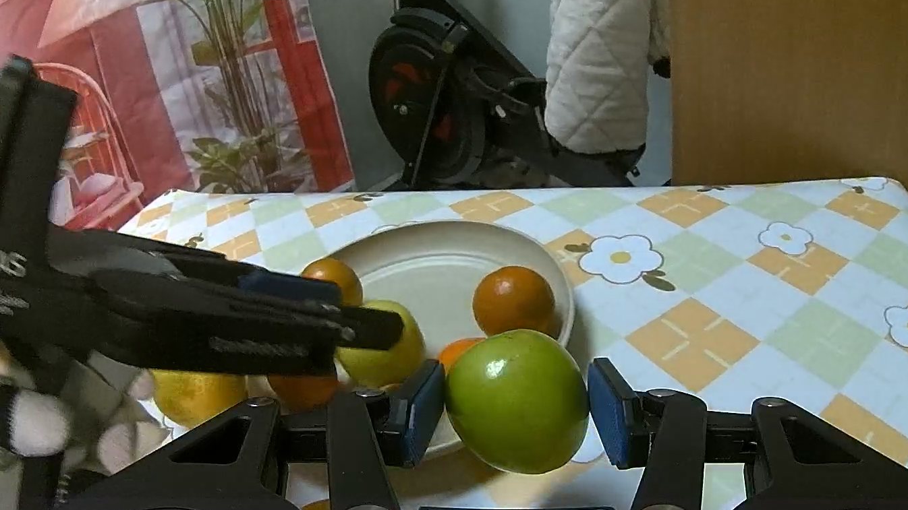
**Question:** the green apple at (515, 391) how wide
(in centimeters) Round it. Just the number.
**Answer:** 4

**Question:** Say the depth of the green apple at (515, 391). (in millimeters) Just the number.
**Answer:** 128

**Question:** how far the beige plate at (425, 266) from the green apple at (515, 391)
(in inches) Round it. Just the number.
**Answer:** 9

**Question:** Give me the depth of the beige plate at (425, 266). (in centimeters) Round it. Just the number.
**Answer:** 34

